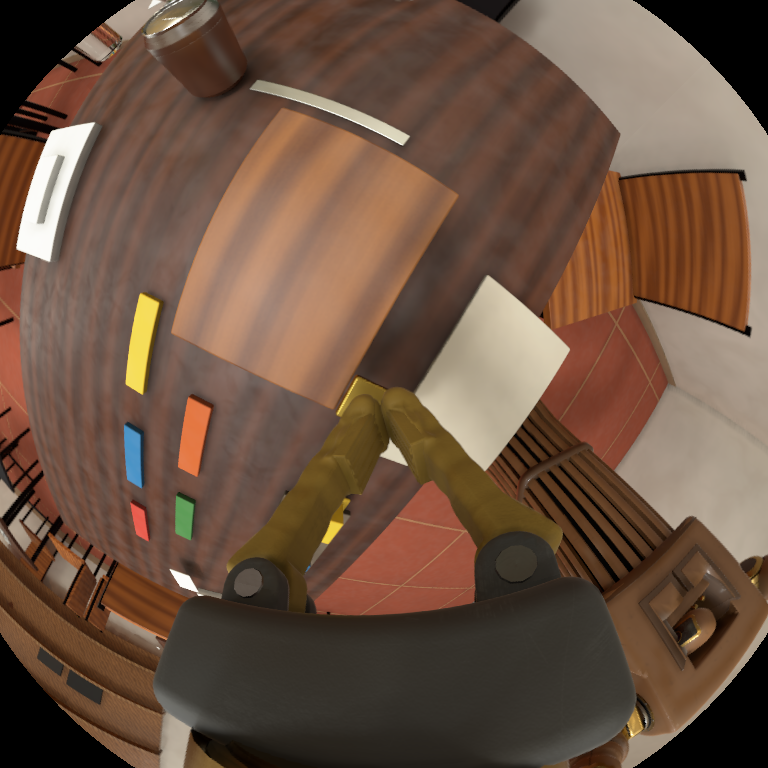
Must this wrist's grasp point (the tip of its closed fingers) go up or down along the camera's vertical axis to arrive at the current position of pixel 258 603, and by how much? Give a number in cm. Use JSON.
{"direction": "down", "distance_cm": 3.7}

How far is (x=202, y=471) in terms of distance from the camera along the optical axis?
283 mm

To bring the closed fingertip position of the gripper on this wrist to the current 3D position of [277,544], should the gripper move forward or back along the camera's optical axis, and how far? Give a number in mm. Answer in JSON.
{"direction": "back", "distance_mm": 69}

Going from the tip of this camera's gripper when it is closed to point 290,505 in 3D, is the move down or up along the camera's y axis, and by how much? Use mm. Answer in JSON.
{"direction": "down", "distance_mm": 24}

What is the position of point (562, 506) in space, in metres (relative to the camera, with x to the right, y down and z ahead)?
(0.417, 0.286, 0.507)

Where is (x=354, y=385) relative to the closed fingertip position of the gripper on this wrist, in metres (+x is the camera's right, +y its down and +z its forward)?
(-0.021, -0.014, 0.052)

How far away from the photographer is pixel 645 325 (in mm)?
1170

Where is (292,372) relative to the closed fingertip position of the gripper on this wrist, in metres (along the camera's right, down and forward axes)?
(-0.064, -0.023, 0.050)

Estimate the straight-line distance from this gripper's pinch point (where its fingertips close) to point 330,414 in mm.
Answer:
152

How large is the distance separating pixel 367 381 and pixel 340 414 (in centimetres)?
3.1

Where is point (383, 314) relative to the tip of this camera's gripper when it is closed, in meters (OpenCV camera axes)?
(-0.001, -0.061, 0.044)

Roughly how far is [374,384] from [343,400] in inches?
0.96

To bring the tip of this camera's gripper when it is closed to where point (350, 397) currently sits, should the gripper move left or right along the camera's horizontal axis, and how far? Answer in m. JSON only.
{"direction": "left", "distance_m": 0.024}

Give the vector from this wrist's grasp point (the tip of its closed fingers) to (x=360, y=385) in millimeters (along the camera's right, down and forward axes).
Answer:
(-17, -14, 52)

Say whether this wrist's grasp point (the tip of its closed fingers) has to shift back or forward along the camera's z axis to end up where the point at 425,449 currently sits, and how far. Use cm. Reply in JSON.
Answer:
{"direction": "back", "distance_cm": 4.2}

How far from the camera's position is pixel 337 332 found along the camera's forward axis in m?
0.18

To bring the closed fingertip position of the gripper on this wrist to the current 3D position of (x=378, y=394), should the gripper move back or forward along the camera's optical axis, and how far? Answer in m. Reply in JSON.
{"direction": "forward", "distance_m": 0.057}

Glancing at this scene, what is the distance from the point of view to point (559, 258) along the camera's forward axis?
0.789ft

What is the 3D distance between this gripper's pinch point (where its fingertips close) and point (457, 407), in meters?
0.17
